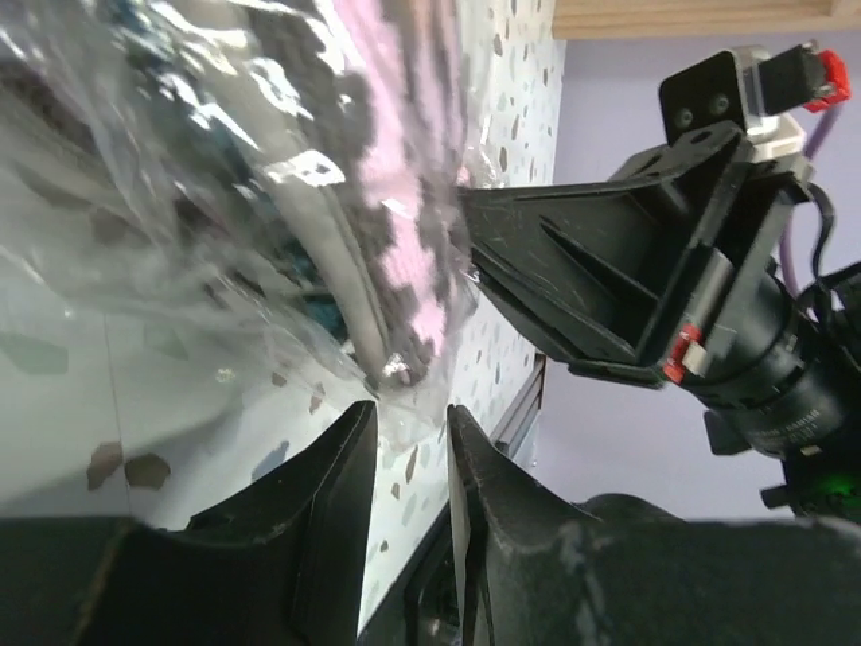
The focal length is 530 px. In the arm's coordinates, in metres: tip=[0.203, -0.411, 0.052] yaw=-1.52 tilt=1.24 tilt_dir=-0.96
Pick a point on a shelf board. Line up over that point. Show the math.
Shelf board: at (667, 23)
Spot straight below the gripper: (275, 387)
Error right in the picture ≈ 0.381 m
Error up in the picture ≈ 0.173 m
Picture right, in the arm's axes = (cos(yaw), sin(yaw)) = (cos(-1.52), sin(-1.52)) = (0.051, -0.999)
Picture up, in the arm's axes = (-sin(yaw), cos(yaw)) = (0.999, 0.051)
Move = error right × picture right + error up × picture up = 0.381 × (0.051, -0.999) + 0.173 × (0.999, 0.051) = (0.192, -0.372) m
New position = tip + move = (0.203, -0.411) + (0.192, -0.372) = (0.395, -0.783) m
Distance to move = √(0.192² + (-0.372)²) = 0.419 m
Lined up before moving (within 0.02 m)? 0.419 ≥ 0.02, so no
